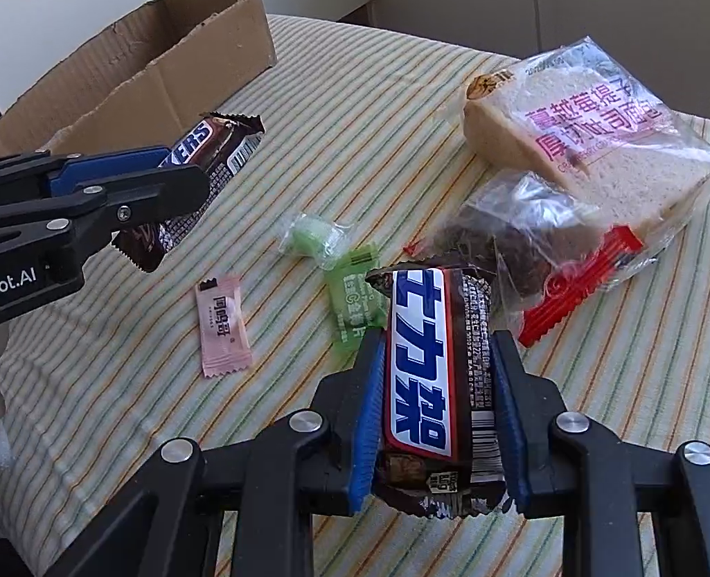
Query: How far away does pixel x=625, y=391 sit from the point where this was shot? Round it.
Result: 13 cm
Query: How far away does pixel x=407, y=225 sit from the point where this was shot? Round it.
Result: 19 cm
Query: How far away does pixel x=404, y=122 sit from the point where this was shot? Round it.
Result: 23 cm
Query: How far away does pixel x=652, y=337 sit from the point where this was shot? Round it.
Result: 14 cm
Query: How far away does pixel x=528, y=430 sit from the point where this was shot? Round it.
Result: 7 cm
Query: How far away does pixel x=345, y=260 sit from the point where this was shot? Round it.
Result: 18 cm
